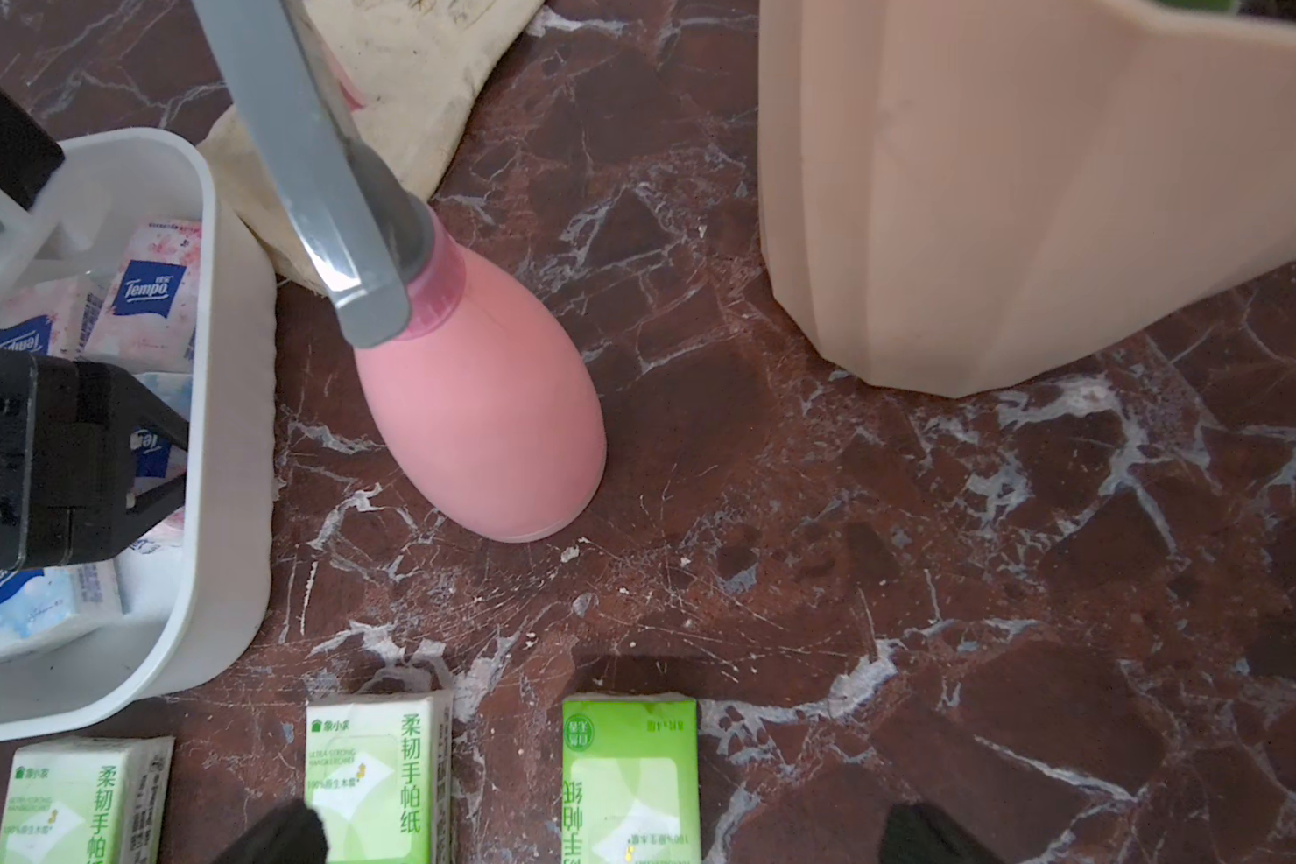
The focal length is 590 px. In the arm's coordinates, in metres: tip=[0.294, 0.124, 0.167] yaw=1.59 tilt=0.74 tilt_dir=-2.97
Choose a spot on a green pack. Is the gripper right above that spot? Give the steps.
Green pack: at (630, 737)
Where the gripper would land: (653, 730)
Gap right in the picture ~ -0.008 m
Gap up in the picture ~ -0.003 m
Picture right, in the arm's axes = (cos(yaw), sin(yaw)) = (cos(1.59), sin(1.59)) = (-0.019, 1.000)
Picture up, in the arm's axes = (-sin(yaw), cos(yaw)) = (-1.000, -0.019)
Move = gap right * picture right + gap up * picture up = -0.008 * (-0.019, 1.000) + (-0.003) * (-1.000, -0.019) = (0.003, -0.008) m
New position = tip + move = (0.294, 0.124) + (0.003, -0.008) = (0.297, 0.116) m
Distance to move = sqrt(0.003**2 + (-0.008)**2) = 0.009 m
Lined up (within 0.02 m)? 0.009 < 0.02, so yes
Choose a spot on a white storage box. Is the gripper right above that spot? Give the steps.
White storage box: at (198, 584)
Where the gripper would land: (653, 730)
Gap right in the picture ~ -0.169 m
Gap up in the picture ~ 0.047 m
Picture right, in the arm's axes = (cos(yaw), sin(yaw)) = (cos(1.59), sin(1.59)) = (-0.019, 1.000)
Picture up, in the arm's axes = (-sin(yaw), cos(yaw)) = (-1.000, -0.019)
Move = gap right * picture right + gap up * picture up = -0.169 * (-0.019, 1.000) + 0.047 * (-1.000, -0.019) = (-0.044, -0.170) m
New position = tip + move = (0.294, 0.124) + (-0.044, -0.170) = (0.250, -0.046) m
Distance to move = sqrt((-0.044)**2 + (-0.170)**2) = 0.176 m
Lined up (within 0.02 m)? 0.176 >= 0.02, so no
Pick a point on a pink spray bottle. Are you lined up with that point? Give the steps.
Pink spray bottle: at (473, 372)
Where the gripper would land: (653, 730)
Gap right in the picture ~ -0.044 m
Gap up in the picture ~ 0.096 m
Picture right, in the arm's axes = (cos(yaw), sin(yaw)) = (cos(1.59), sin(1.59)) = (-0.019, 1.000)
Picture up, in the arm's axes = (-sin(yaw), cos(yaw)) = (-1.000, -0.019)
Move = gap right * picture right + gap up * picture up = -0.044 * (-0.019, 1.000) + 0.096 * (-1.000, -0.019) = (-0.095, -0.046) m
New position = tip + move = (0.294, 0.124) + (-0.095, -0.046) = (0.199, 0.078) m
Distance to move = sqrt((-0.095)**2 + (-0.046)**2) = 0.106 m
Lined up (within 0.02 m)? 0.106 >= 0.02, so no
